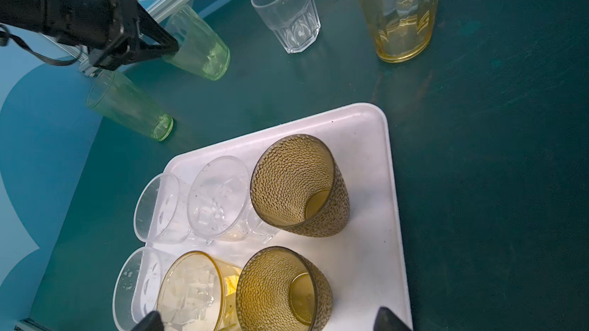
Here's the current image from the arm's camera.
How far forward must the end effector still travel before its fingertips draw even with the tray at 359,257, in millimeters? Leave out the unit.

126

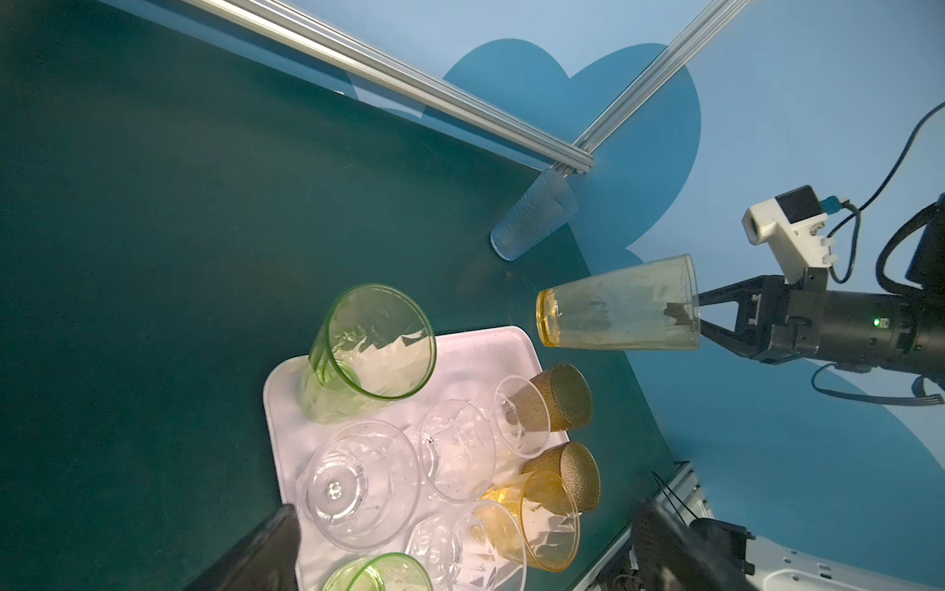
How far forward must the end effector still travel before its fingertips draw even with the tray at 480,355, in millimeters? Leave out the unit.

330

